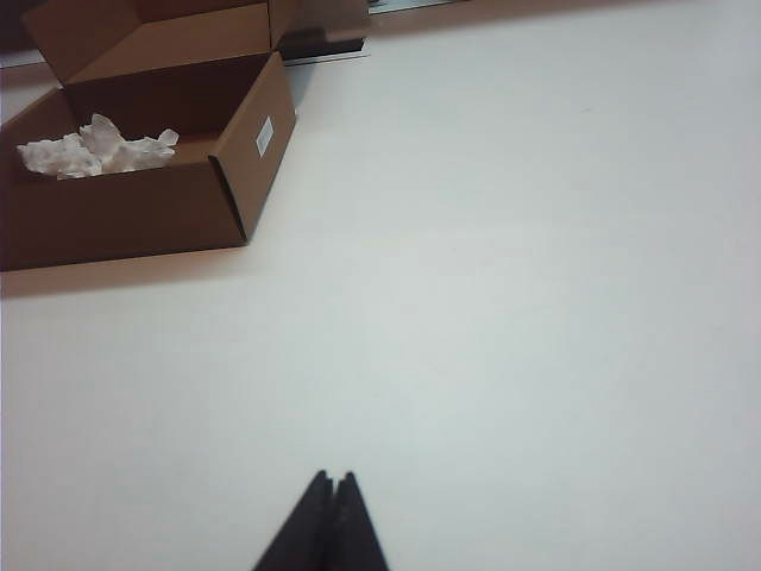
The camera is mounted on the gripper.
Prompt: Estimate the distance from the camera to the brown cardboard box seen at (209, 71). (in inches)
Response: 18.0 inches.

